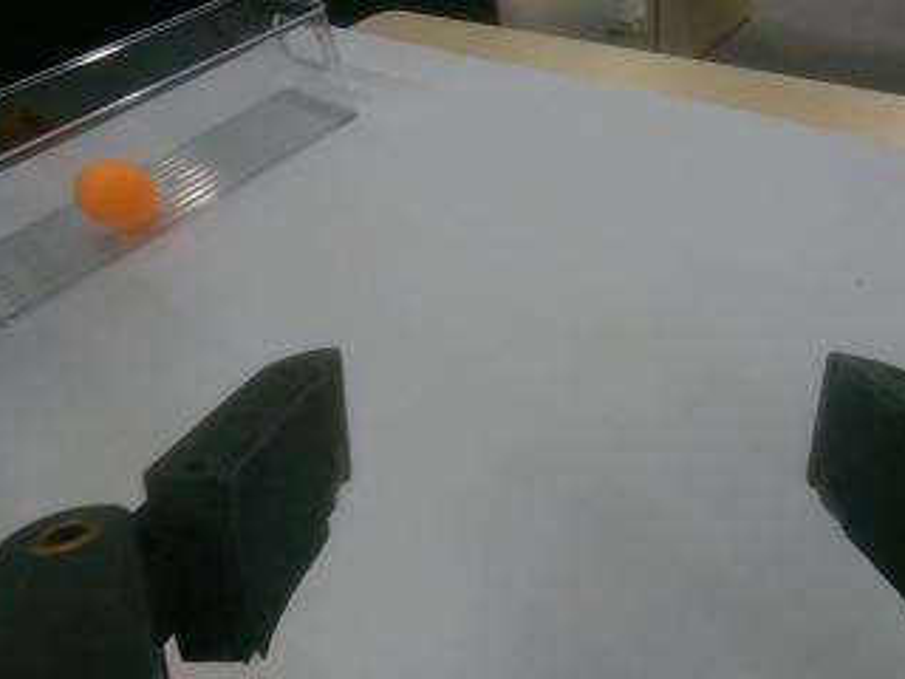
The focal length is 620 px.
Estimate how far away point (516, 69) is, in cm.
45.5
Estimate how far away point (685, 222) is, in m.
0.307
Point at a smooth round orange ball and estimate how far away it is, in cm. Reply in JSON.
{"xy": [111, 182], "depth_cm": 33.5}
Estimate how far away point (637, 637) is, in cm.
18.0
